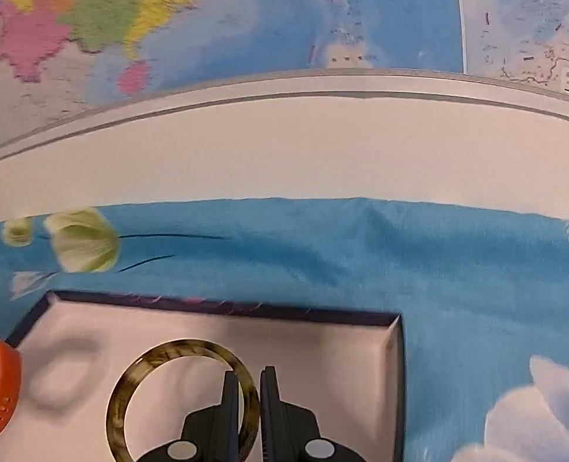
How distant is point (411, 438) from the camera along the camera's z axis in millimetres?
163

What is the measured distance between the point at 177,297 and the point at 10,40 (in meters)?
0.36

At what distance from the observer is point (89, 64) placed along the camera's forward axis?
11.31 inches

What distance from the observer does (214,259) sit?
13.20 inches

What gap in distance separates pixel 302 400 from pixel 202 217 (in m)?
0.20

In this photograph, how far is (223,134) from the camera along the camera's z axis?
30.7 cm

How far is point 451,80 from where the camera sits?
23.9 centimetres

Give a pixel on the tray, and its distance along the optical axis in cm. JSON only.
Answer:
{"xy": [398, 386], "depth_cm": 17.3}

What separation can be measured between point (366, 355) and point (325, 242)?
11.6 centimetres

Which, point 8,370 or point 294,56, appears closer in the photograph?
point 8,370

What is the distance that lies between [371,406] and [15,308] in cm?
36.3

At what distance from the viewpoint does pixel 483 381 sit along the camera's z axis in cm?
18.6

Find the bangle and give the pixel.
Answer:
(151,374)

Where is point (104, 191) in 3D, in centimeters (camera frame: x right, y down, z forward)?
(-19.9, -5.1, 36.6)

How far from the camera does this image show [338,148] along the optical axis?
0.958ft

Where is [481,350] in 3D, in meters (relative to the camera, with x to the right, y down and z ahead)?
(0.135, 0.073, 0.206)

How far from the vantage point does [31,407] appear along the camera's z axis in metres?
0.19

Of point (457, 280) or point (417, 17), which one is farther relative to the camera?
point (457, 280)

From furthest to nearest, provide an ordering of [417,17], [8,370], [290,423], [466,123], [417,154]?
[417,154]
[466,123]
[417,17]
[8,370]
[290,423]
